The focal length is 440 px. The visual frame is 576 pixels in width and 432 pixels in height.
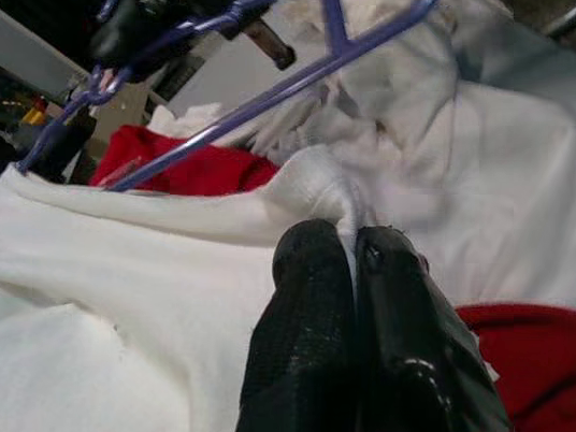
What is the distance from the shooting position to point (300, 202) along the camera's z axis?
0.098 m

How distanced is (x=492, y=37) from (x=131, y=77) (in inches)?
8.16

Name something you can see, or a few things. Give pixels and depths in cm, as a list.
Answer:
- white garment (318, 174): 9.5 cm

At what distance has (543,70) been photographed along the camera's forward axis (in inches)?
8.27

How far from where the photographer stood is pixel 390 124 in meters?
0.233

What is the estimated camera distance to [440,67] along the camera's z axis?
0.767 ft

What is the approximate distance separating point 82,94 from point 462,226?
0.203 metres

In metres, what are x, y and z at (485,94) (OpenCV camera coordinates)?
(0.099, -0.061, 0.211)

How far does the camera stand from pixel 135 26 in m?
0.205

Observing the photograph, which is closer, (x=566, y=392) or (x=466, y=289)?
(x=566, y=392)

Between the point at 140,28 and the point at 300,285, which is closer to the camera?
the point at 300,285

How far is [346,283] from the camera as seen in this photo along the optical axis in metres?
0.072

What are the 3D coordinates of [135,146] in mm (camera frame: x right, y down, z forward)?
(-148, -67, 423)

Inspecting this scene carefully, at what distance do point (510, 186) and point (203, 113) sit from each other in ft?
1.201

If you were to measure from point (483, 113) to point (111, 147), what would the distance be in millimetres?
358

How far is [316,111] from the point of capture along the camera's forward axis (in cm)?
27.3

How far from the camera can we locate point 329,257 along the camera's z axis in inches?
2.96

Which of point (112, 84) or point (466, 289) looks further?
point (112, 84)
